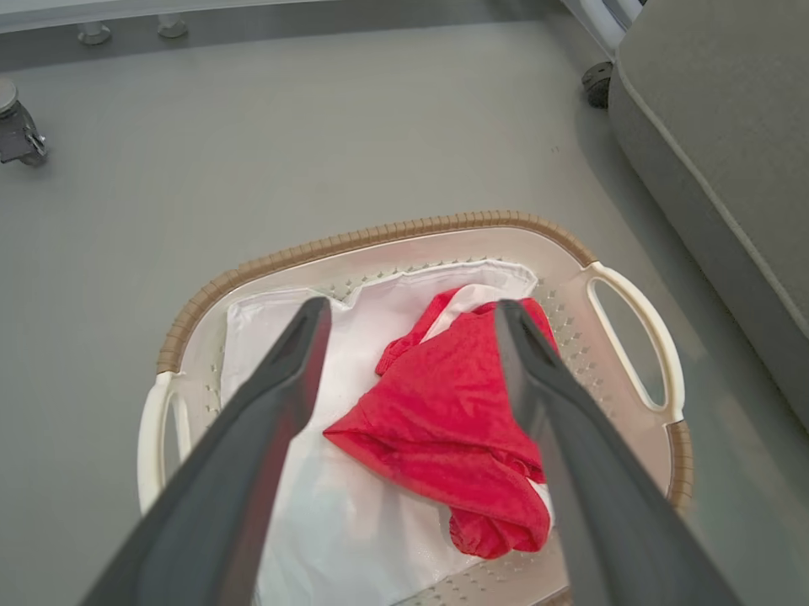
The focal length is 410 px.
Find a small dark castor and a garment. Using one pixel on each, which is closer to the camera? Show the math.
Small dark castor: at (597, 77), depth ≈ 57.5 cm
Garment: at (428, 430), depth ≈ 27.4 cm
Compare the depths: 27.4 < 57.5
Answer: garment
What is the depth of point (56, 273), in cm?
38.5
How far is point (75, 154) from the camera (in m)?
0.44
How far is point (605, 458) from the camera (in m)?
0.07
